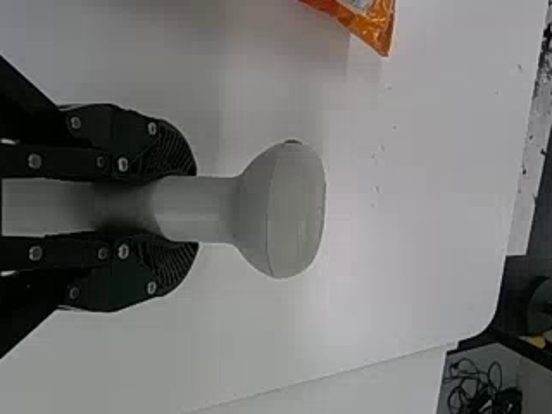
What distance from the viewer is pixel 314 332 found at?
1.096 feet

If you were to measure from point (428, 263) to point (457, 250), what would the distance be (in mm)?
45

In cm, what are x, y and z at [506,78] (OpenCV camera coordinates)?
(24.8, -13.9, 37.8)

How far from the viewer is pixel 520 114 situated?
1.309 feet

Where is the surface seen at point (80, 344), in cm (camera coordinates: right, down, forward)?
(-12.6, 8.9, 25.6)

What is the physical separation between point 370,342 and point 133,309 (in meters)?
0.22

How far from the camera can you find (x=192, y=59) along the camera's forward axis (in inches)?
9.88

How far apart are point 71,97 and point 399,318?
33.7cm

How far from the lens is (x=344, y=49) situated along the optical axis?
29.5 cm

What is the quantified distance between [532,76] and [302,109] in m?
0.30

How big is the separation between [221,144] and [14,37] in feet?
0.41

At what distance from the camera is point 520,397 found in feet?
6.07

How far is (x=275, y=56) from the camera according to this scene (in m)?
0.27

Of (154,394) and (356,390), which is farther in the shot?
(356,390)

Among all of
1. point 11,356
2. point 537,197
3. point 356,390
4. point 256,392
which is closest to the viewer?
point 11,356

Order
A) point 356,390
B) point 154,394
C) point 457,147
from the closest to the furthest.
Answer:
1. point 154,394
2. point 457,147
3. point 356,390

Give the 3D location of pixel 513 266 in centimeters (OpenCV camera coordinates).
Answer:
(115.2, 29.0, 170.5)

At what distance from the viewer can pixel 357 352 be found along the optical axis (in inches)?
14.20

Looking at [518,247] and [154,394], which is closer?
[154,394]

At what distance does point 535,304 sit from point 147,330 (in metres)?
2.13

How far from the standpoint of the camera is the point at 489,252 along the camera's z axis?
16.51 inches

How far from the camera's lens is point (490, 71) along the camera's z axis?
1.206ft
